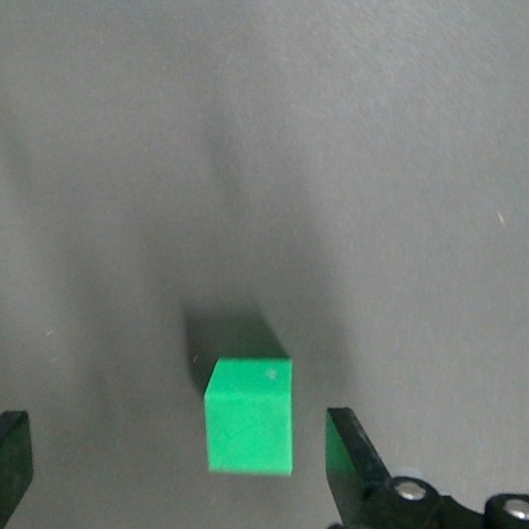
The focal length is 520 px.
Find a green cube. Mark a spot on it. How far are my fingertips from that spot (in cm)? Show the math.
Where the fingertips would meet: at (180, 444), depth ≈ 16.4 cm
Green cube: at (249, 396), depth ≈ 20.7 cm
Ahead = object depth - fingertip depth = 20.7 - 16.4 = 4.3 cm
Right of the fingertips ≈ 2.5 cm
Down from the fingertips ≈ -0.3 cm
Straight-line distance = sqrt(ahead^2 + right^2 + down^2) = sqrt(4.3^2 + 2.5^2 + (-0.3)^2) = 5.0 cm
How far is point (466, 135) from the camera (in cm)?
20.4
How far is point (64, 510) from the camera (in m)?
0.26
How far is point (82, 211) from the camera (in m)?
0.23
